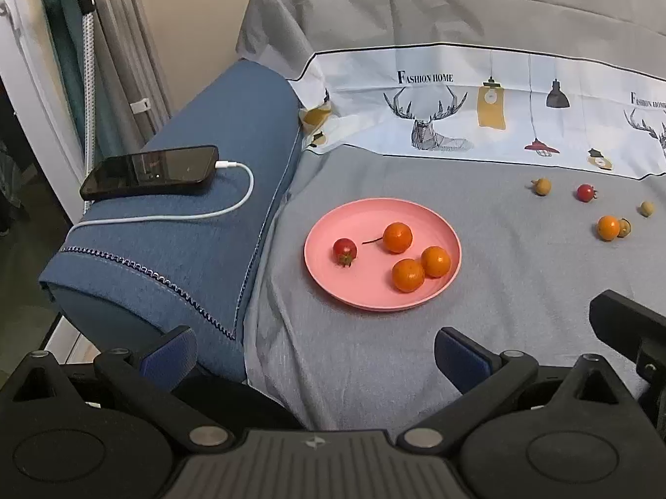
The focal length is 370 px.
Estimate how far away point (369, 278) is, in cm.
44.8
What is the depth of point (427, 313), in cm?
40.4
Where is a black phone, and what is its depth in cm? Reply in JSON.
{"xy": [181, 171], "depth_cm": 37.1}
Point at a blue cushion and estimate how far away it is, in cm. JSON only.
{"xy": [173, 273], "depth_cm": 30.6}
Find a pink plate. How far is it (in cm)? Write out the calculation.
Pixel: (364, 284)
Edge pixels: (304, 254), (460, 254)
Size in the image = 460 - 304 = 156 px
Real size: about 19.9 cm
Depth = focal length * real size / size in the image = 370 * 19.9 / 156 = 47.2 cm
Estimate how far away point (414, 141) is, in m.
0.686
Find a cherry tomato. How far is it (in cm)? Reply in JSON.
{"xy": [345, 251], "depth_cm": 45.7}
